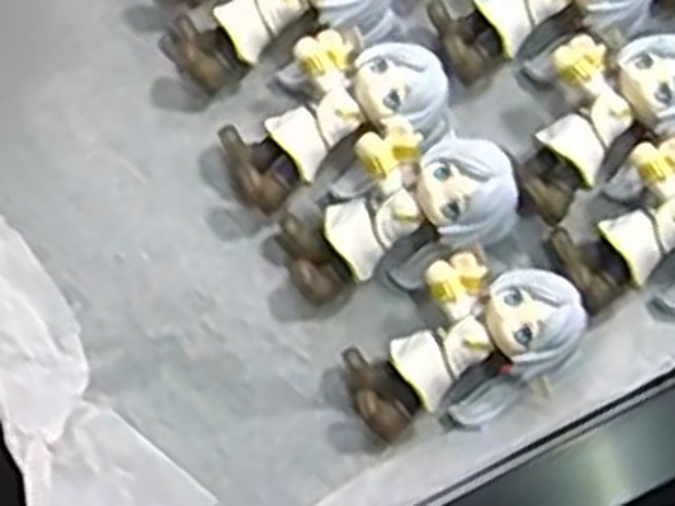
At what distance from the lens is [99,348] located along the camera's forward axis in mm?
294

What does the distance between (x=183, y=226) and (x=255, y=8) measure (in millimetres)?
63

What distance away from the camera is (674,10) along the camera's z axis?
0.316 m

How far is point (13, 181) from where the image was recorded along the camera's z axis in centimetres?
30.9

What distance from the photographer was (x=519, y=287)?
0.285 metres

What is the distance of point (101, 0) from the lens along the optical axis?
1.084 ft

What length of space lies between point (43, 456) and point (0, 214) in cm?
7.1

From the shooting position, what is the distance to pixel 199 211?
0.311m

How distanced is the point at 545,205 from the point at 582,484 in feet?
0.326

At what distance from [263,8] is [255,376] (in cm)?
10.1

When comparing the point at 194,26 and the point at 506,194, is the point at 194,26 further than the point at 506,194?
Yes

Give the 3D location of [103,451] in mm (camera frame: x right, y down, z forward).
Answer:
(-59, 50, 282)

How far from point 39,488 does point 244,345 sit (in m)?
0.066

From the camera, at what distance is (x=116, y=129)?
32.0 cm

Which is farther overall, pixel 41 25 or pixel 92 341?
pixel 41 25

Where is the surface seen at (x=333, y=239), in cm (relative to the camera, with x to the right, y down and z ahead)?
(-0.1, -0.4, 29.5)

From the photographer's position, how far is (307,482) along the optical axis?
29.3cm

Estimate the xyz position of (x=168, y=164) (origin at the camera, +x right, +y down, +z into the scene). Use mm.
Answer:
(-48, -25, 317)

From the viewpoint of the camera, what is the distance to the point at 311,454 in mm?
296

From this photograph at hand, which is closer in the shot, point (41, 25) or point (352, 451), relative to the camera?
point (352, 451)

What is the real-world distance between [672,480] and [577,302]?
0.255ft
